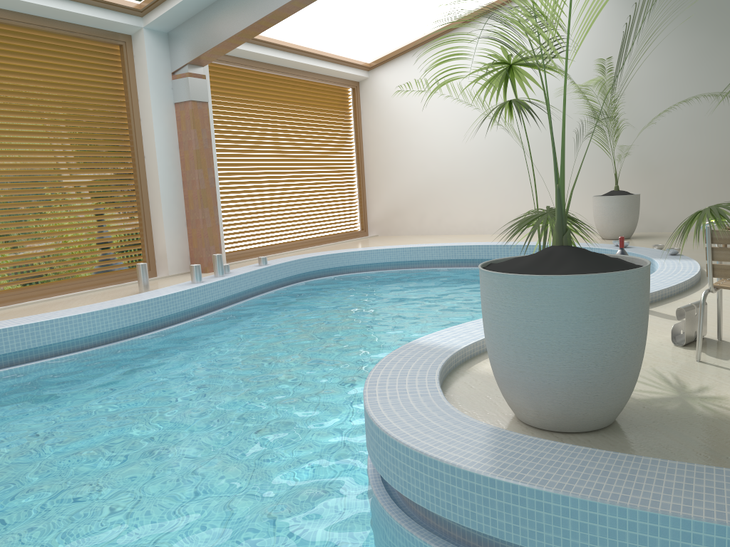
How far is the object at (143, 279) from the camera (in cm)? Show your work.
Edges: (141, 262), (144, 292)
Physical span ≈ 31.8 cm
Span in pixels = √((144 - 141)² + (292 - 262)²) = 30 px
Focal length ≈ 630 px
Depth = focal length · physical span / span in pixels = 630 · 31.8 / 30 = 667.8 cm
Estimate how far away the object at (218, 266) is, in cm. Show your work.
Edges: (216, 253), (219, 276)
Physical span ≈ 26.6 cm
Span in pixels = √((219 - 216)² + (276 - 253)²) = 23 px
Depth = focal length · physical span / span in pixels = 630 · 26.6 / 23 = 728.6 cm
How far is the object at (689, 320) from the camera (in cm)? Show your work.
Edges: (689, 303), (689, 343)
Physical span ≈ 22.9 cm
Span in pixels = 343 - 303 = 40 px
Depth = focal length · physical span / span in pixels = 630 · 22.9 / 40 = 360.7 cm
